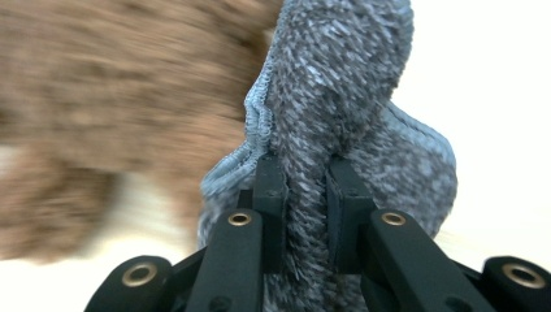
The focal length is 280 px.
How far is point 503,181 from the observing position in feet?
0.563

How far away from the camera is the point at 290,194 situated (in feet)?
0.289

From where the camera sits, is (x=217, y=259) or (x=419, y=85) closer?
(x=217, y=259)

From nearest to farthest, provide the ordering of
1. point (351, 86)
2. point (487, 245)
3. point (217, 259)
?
1. point (217, 259)
2. point (351, 86)
3. point (487, 245)

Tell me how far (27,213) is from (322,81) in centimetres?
19.5

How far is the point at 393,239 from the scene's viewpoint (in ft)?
0.204

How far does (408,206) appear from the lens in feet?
0.311

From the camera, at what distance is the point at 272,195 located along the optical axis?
0.250 ft

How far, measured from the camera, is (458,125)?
0.622ft

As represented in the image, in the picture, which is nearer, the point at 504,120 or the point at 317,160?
the point at 317,160

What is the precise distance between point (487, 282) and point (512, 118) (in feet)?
0.600

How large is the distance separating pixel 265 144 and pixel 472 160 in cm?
15.3

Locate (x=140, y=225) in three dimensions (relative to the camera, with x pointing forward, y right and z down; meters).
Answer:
(0.176, -0.084, 0.044)

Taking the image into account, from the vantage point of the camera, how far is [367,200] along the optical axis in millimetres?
74

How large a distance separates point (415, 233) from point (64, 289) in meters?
0.196

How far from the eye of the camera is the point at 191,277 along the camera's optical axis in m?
0.065

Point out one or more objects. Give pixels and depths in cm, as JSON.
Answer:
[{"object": "grey cloth", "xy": [351, 122], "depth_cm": 8.7}]

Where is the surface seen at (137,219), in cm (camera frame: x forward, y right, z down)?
(17.7, -8.7, 4.0)
